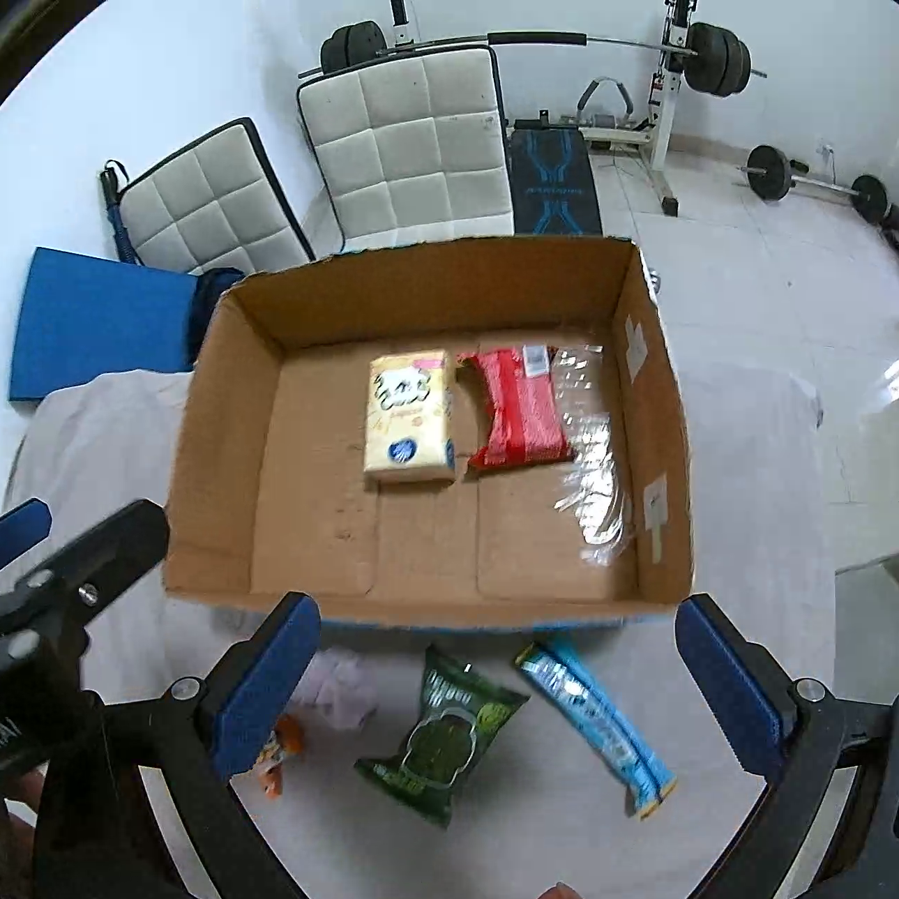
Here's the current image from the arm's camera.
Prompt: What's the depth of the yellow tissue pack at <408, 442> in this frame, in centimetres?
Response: approx. 27.8cm

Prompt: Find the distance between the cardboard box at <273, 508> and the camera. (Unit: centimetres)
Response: approx. 30.8cm

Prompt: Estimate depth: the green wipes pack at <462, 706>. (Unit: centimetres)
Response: approx. 26.1cm

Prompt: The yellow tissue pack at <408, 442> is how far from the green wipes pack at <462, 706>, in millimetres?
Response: approx. 181mm

